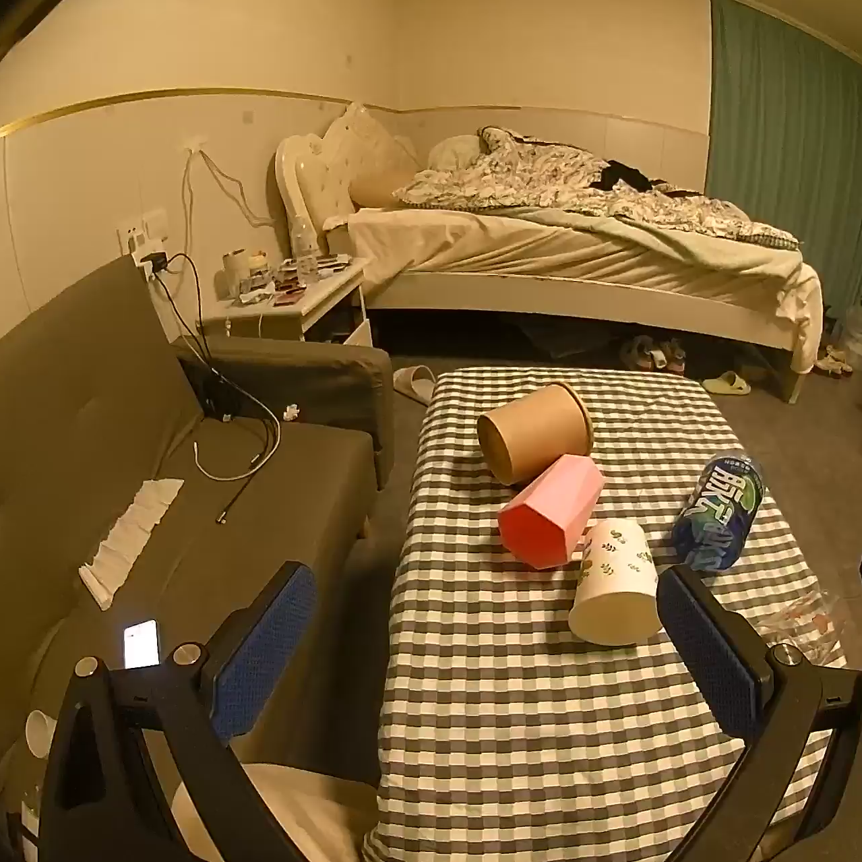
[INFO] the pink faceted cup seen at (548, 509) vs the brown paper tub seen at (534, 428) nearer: the pink faceted cup
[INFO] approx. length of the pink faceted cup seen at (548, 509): 4.1 inches
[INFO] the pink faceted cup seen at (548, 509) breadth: 2.3 inches
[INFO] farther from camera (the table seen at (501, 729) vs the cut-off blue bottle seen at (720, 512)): the cut-off blue bottle
